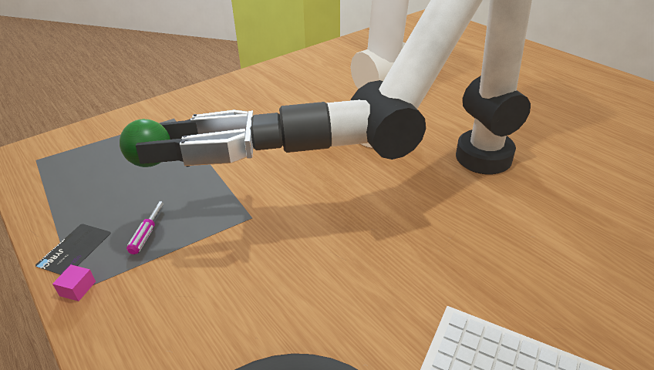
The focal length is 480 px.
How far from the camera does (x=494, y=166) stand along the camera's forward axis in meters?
0.755

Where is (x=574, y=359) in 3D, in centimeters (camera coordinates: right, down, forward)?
(25.7, 18.1, 50.0)

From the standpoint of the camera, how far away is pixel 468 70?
1.066 metres

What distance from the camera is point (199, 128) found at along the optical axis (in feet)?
1.965

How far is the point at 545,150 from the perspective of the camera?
0.819m

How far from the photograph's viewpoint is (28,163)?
0.818 meters

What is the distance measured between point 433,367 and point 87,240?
48.7 cm

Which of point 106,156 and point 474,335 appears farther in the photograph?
point 106,156

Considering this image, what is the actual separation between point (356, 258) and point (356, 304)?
0.241ft

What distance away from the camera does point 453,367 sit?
492 millimetres

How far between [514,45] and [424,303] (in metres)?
0.364

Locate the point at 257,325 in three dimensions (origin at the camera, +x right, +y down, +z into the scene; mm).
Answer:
(-80, 162, 556)

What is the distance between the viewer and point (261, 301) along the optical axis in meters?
0.583

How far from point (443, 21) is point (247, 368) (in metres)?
0.433

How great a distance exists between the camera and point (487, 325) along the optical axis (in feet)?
1.751

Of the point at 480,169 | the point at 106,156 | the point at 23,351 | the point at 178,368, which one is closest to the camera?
the point at 178,368

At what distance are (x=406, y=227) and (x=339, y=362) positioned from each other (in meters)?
0.241

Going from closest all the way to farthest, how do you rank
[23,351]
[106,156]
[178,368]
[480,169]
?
[178,368] → [480,169] → [106,156] → [23,351]

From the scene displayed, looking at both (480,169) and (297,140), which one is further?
(480,169)

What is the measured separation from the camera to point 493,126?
0.711 m

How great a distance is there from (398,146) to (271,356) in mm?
275

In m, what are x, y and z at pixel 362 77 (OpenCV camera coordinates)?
(0.056, -0.173, 0.775)
